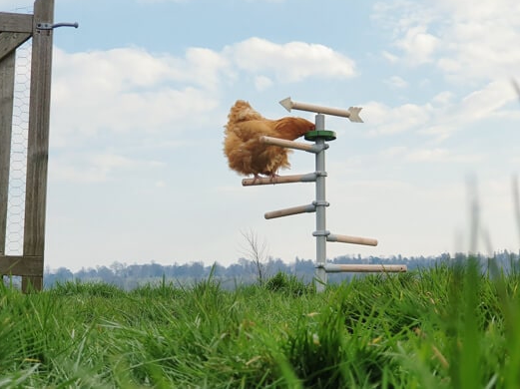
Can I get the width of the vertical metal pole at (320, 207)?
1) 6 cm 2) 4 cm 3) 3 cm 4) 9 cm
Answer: 2) 4 cm
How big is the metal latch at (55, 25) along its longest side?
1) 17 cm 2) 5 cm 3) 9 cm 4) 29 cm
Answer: 1) 17 cm
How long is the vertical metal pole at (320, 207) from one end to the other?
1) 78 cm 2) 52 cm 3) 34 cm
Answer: 1) 78 cm
